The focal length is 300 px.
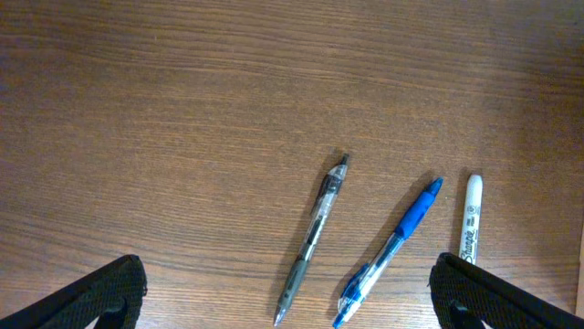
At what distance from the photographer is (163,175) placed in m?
0.236

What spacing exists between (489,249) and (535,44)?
0.179 m

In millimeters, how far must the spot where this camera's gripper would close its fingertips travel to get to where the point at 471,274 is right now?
51

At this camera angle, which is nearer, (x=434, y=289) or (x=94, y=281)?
(x=94, y=281)

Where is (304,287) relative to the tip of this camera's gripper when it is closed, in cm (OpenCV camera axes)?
(1.0, 6.4, 14.1)

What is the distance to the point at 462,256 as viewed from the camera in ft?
0.767

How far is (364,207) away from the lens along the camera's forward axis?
0.240m

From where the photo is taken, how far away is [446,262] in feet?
0.285

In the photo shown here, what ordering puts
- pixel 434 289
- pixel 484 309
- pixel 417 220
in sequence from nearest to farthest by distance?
1. pixel 484 309
2. pixel 434 289
3. pixel 417 220

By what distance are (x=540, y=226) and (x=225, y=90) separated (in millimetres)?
284

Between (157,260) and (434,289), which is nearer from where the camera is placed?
(434,289)

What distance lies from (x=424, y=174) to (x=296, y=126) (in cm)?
11.3

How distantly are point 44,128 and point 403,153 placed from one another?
0.291 metres

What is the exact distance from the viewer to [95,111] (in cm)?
23.7

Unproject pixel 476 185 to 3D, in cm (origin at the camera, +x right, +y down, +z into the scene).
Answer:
(14.8, 1.6, 23.6)

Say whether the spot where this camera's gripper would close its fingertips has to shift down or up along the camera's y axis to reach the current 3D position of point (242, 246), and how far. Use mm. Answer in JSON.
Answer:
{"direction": "down", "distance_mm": 31}

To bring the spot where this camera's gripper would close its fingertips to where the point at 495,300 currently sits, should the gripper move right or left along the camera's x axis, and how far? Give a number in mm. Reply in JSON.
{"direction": "right", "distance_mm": 47}

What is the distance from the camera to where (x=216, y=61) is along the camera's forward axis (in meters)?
0.241

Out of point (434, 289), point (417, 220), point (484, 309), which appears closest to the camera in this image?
point (484, 309)

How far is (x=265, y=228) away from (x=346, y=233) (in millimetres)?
65

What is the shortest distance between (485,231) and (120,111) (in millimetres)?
314

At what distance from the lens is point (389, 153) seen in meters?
0.243

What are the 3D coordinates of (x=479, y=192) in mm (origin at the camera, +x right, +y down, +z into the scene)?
(150, 22, 236)

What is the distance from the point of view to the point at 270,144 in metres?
0.240

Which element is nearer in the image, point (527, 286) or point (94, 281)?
point (94, 281)

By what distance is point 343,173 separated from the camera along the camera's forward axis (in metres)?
0.235

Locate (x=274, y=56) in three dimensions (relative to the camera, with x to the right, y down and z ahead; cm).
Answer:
(-1.5, -8.9, 24.3)
